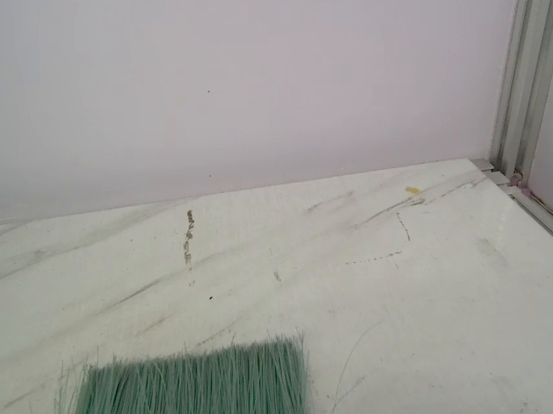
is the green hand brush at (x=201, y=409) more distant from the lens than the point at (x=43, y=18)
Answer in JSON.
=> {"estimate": false}
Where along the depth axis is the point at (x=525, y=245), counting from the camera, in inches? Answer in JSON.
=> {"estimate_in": 12.4}
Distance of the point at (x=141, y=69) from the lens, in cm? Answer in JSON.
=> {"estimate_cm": 38.3}
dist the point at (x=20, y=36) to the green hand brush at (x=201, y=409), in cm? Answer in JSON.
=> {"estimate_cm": 30.5}
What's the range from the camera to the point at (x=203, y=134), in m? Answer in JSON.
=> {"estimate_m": 0.418}
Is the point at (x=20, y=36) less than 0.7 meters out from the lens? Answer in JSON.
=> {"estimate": true}
